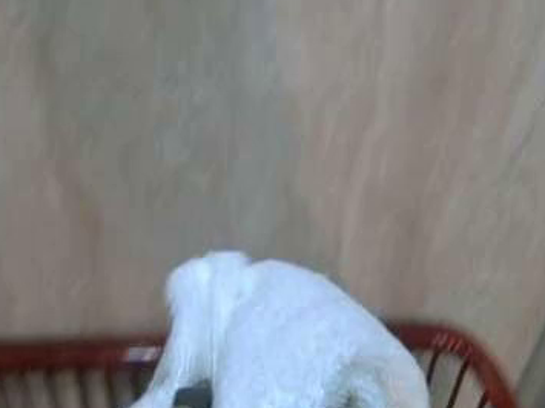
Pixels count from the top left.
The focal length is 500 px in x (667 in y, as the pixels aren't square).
Operator: camera to the spot at (488, 249) distance pls
(Unit: millimetres) A rough figure will do.
Robot: 418
Operator: camera to the spot at (264, 229) distance pls
(Unit: millimetres) A rough figure will do.
Robot: 397
Operator: camera to the spot at (386, 287) distance pls
(Unit: millimetres) A rough figure will do.
Robot: 431
